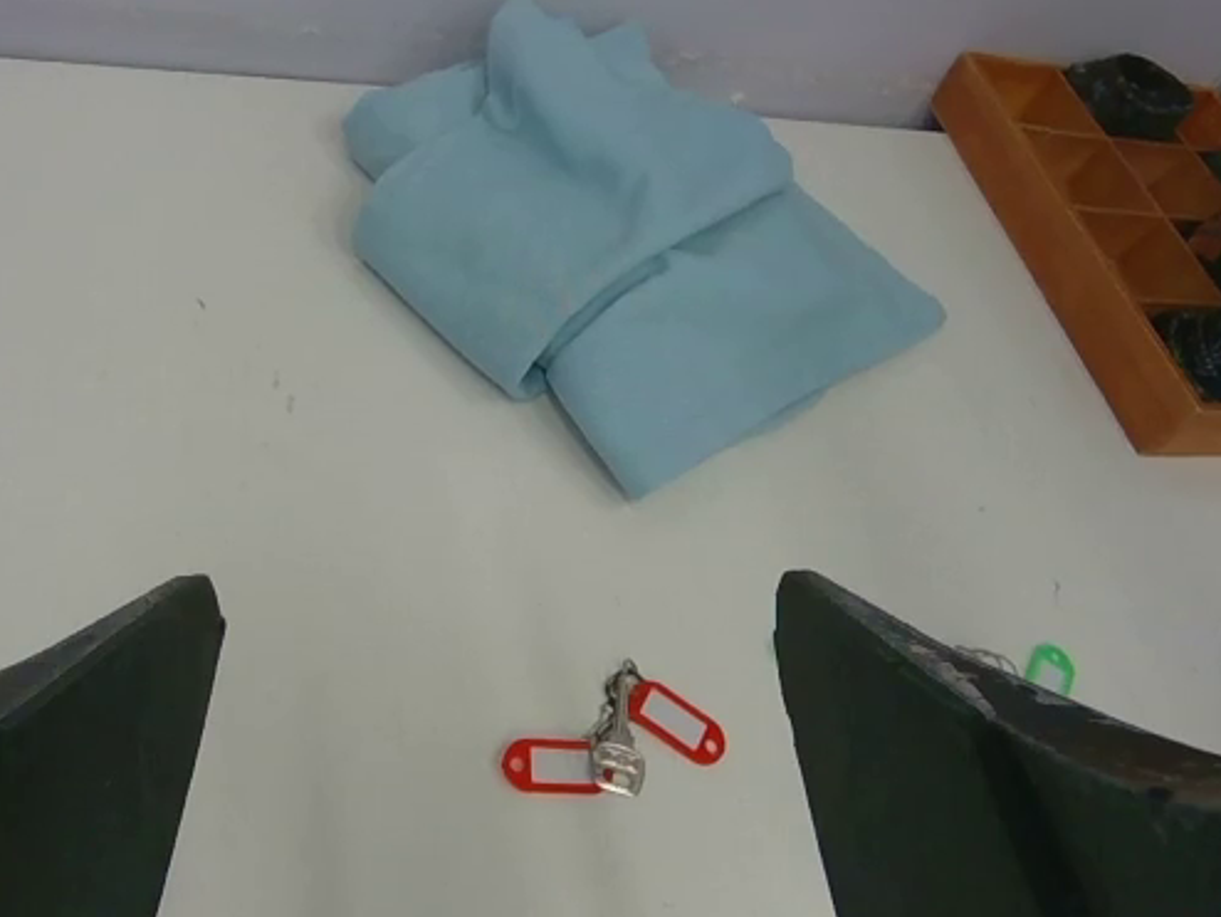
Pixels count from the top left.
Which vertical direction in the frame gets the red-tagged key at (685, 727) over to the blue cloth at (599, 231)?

up

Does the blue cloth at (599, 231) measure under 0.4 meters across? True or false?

true

